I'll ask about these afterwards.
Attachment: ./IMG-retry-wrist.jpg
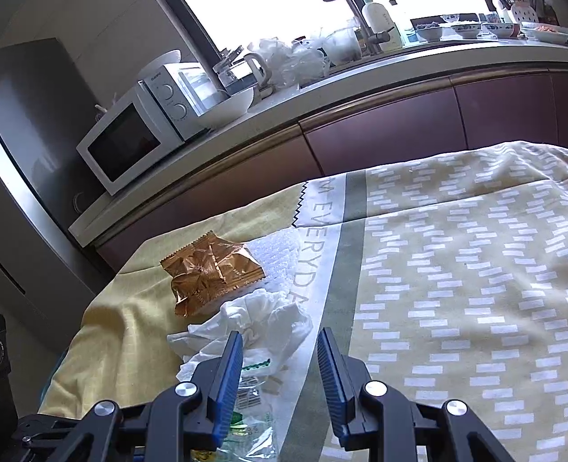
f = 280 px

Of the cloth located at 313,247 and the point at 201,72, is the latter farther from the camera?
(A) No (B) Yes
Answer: B
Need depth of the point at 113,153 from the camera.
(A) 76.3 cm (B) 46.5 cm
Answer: A
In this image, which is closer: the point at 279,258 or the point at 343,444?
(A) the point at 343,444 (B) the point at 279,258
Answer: A
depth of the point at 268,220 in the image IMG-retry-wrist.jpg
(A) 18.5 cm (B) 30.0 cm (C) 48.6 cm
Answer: B
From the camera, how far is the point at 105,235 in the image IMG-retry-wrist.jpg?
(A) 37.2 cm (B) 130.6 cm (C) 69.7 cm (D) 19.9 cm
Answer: C
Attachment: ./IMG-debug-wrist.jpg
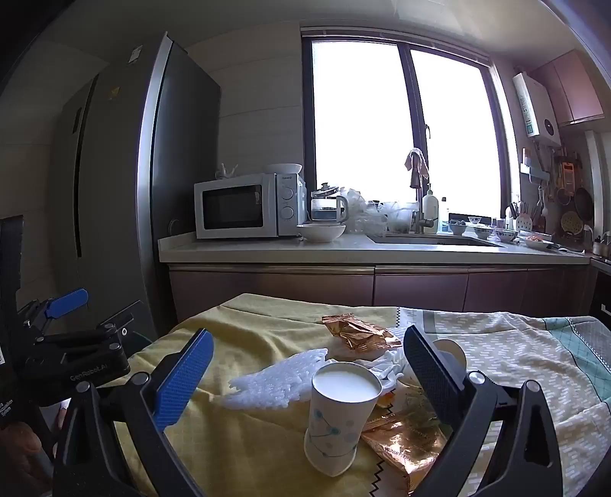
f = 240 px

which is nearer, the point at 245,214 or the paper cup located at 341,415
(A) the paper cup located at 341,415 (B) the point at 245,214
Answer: A
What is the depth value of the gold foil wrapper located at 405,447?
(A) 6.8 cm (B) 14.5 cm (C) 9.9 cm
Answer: B
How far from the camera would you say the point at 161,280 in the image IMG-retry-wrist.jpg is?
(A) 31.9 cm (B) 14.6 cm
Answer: A
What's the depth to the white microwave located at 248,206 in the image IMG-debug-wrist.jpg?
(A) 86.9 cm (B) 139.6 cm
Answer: A
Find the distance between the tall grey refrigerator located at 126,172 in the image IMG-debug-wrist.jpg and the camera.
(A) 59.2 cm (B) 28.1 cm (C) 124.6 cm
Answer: A
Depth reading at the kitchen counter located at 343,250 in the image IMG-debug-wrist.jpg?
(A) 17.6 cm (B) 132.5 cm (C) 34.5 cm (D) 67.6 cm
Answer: D
